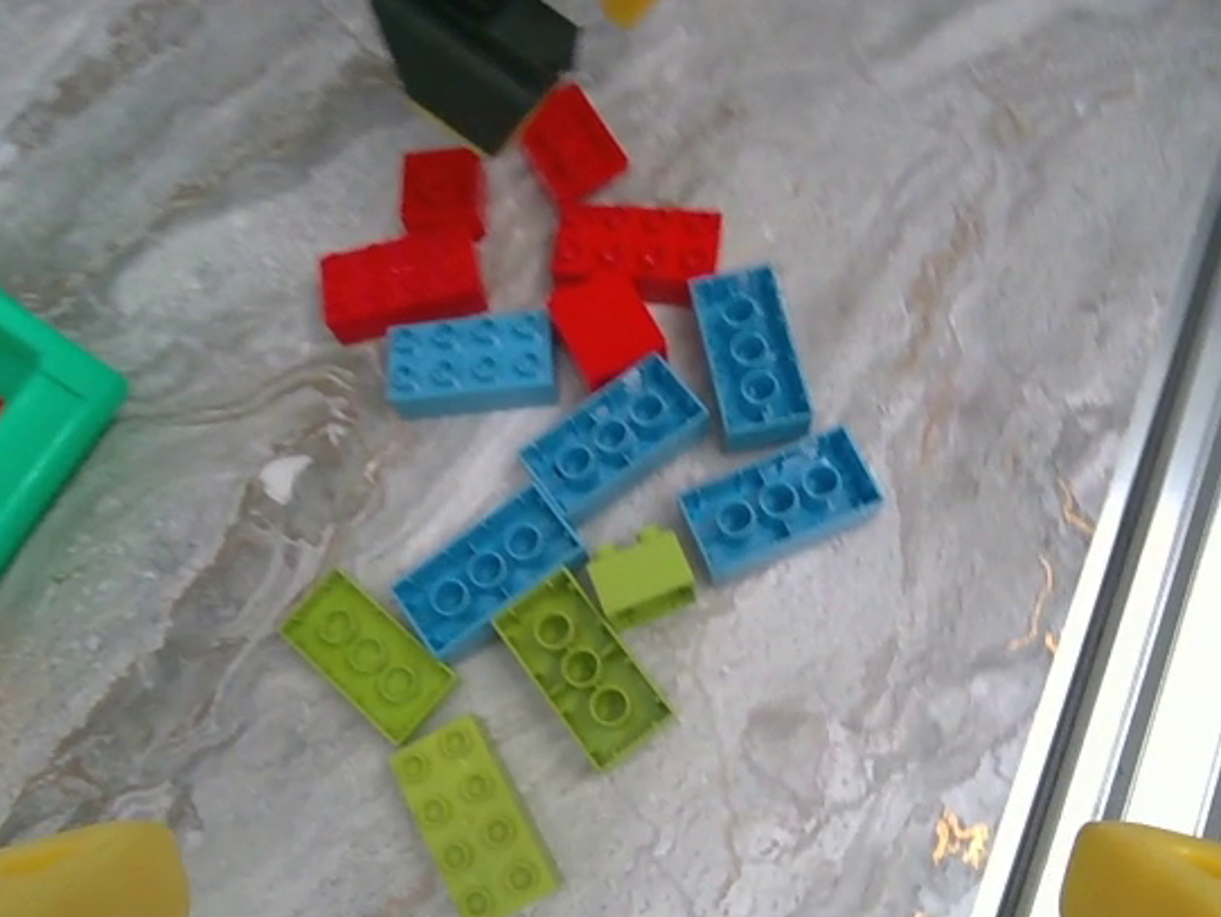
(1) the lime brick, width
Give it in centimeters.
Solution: approx. 3.4 centimeters
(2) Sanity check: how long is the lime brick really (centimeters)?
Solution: approx. 6.4 centimeters
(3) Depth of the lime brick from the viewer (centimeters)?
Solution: approx. 28.8 centimeters
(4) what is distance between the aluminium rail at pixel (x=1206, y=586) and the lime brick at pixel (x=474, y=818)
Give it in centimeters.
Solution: approx. 26.0 centimeters
